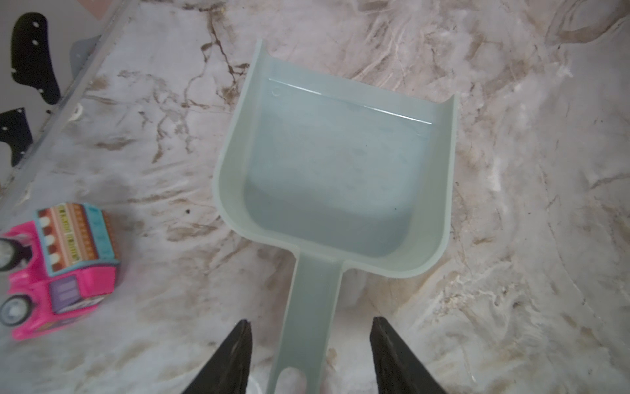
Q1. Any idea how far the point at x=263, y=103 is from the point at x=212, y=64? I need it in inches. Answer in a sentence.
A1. The segment joining the point at x=263, y=103 and the point at x=212, y=64 has a length of 1.7 inches.

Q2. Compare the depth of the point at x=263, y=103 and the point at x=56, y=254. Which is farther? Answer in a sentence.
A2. Ranking the point at x=263, y=103 and the point at x=56, y=254 by depth, the farther comes out as the point at x=263, y=103.

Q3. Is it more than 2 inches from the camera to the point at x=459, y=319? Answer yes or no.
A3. Yes.

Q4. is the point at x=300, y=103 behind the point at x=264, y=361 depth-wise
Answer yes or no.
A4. Yes.

